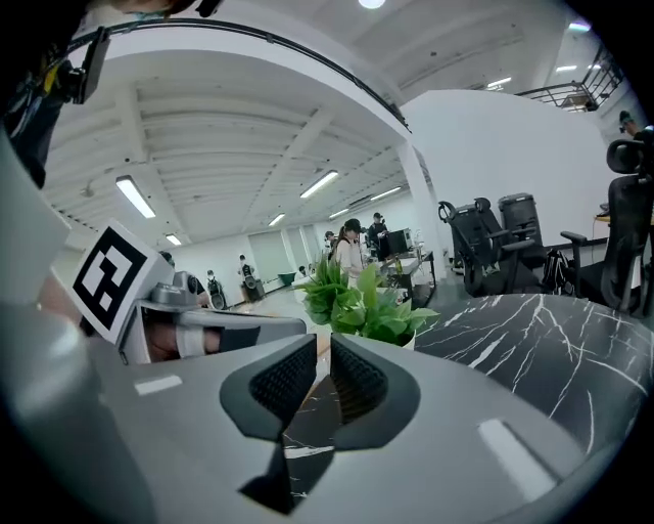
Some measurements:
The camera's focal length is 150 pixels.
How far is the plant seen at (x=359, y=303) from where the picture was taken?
10.7 inches
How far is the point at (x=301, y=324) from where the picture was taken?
6.0 inches
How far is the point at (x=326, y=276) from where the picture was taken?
11.3 inches
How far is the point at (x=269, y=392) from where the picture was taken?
2.7 inches
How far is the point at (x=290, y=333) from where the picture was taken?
5.7 inches
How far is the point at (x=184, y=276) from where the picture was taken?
5.5 inches
